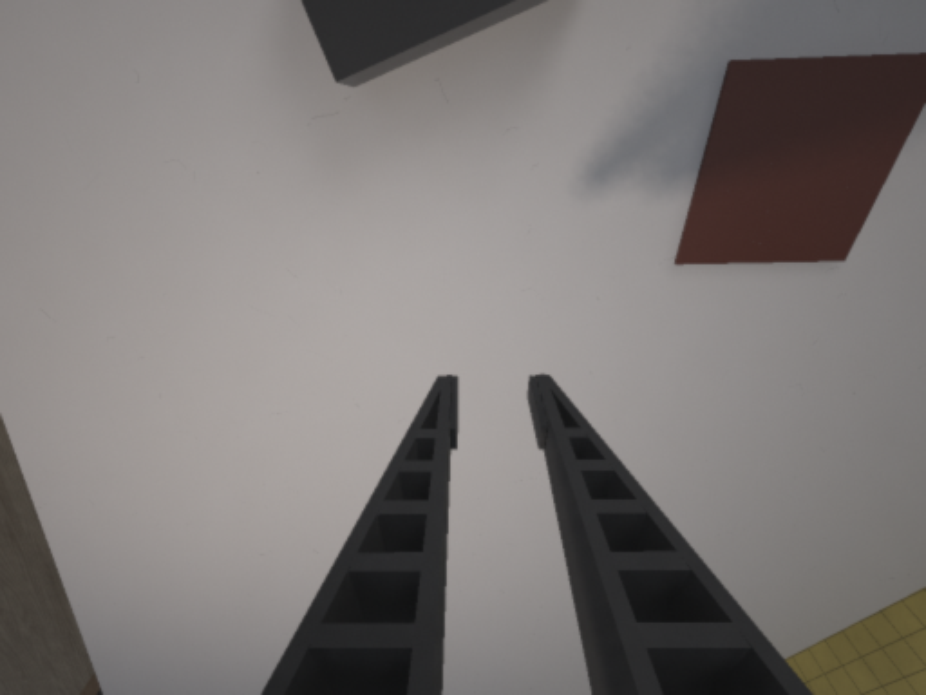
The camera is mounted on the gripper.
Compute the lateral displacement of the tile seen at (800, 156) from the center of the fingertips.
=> 6.0 inches to the right
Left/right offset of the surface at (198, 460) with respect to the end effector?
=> 8.8 inches to the left
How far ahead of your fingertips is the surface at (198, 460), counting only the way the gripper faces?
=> 4.6 inches
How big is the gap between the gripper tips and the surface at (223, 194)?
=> 7.2 inches
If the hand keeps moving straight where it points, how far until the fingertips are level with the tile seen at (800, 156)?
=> 4.4 inches
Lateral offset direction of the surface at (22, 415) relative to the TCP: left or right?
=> Left
